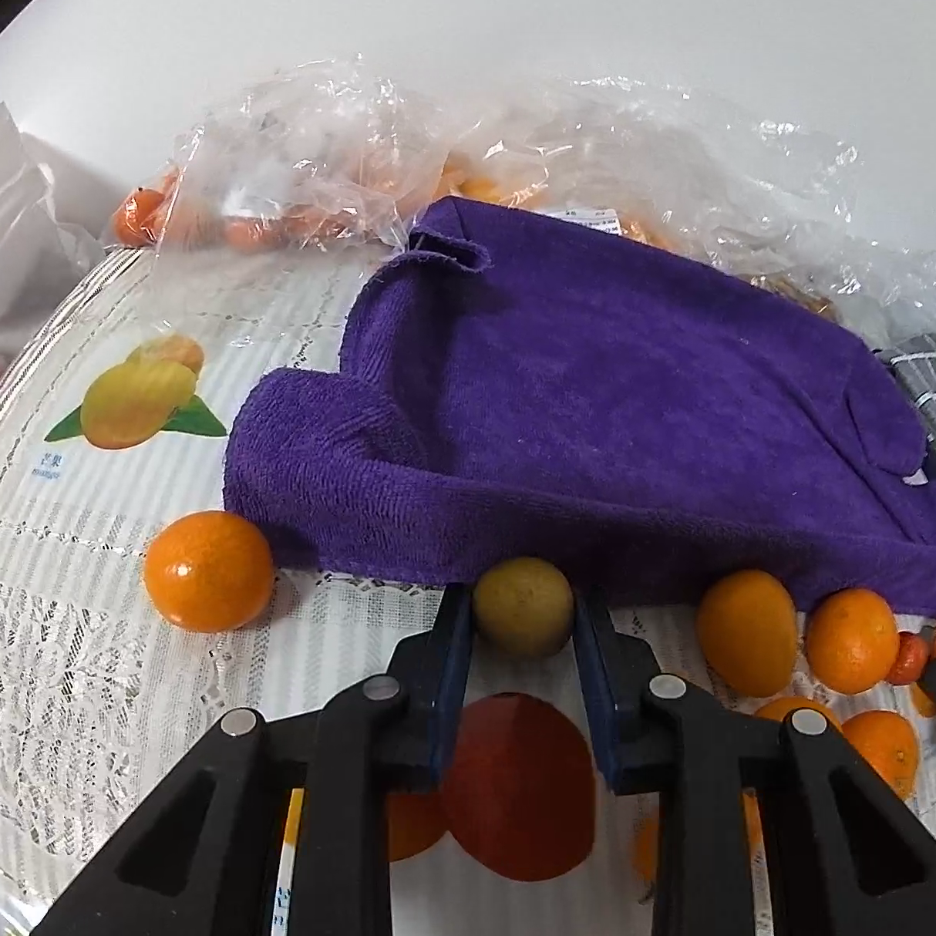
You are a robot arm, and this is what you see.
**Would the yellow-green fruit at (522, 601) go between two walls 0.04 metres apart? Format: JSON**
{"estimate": true}

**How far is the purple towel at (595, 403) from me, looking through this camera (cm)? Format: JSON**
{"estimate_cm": 19.7}

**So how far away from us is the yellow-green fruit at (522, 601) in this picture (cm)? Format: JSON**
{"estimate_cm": 10.7}

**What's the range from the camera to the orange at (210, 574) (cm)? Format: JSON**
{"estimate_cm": 9.3}

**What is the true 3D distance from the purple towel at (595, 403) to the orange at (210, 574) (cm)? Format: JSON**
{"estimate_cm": 15.7}

